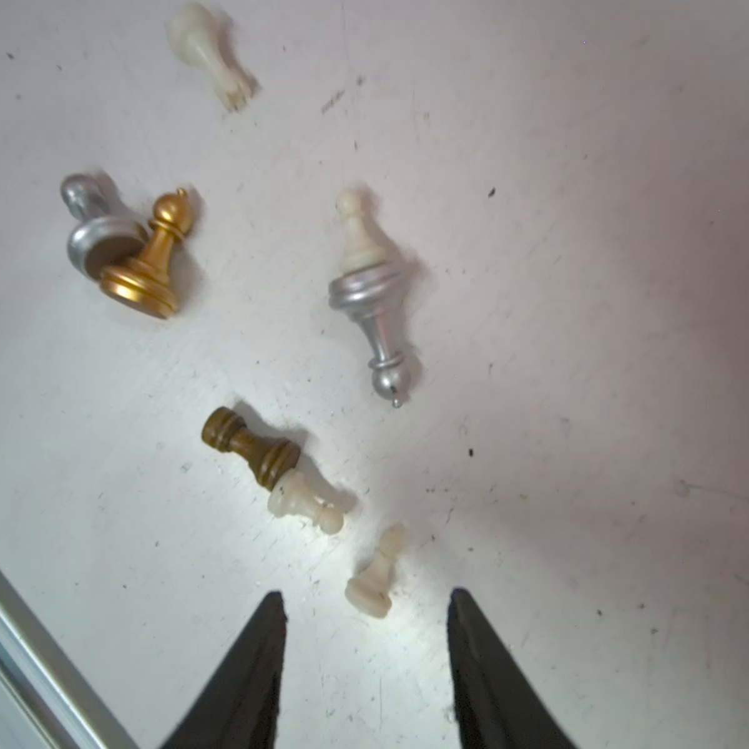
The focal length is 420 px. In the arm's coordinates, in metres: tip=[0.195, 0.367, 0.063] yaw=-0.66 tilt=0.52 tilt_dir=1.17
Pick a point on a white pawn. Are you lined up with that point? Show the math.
White pawn: at (372, 577)
Spot straight below the gripper: (392, 538)
Error right in the image ≈ -0.007 m
Error up in the image ≈ -0.013 m
Image right, in the arm's axes = (cos(yaw), sin(yaw)) = (cos(-0.66), sin(-0.66)) = (0.790, -0.613)
Image up, in the arm's axes = (-sin(yaw), cos(yaw)) = (0.613, 0.790)
Move = error right × image right + error up × image up = -0.007 × (0.790, -0.613) + (-0.013) × (0.613, 0.790) = (-0.013, -0.006) m
Goal = tip + move = (0.195, 0.367) + (-0.013, -0.006) = (0.182, 0.361) m
Distance to move = √((-0.013)² + (-0.006)²) = 0.014 m
Lined up (within 0.02 m)? 0.014 < 0.02, so yes
